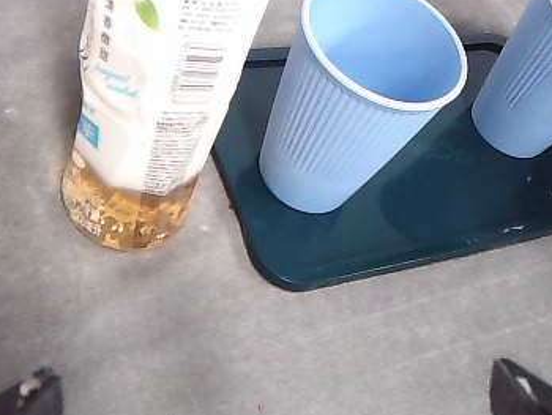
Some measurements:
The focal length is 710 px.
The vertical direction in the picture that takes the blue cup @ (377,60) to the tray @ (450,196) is down.
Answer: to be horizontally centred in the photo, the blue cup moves left.
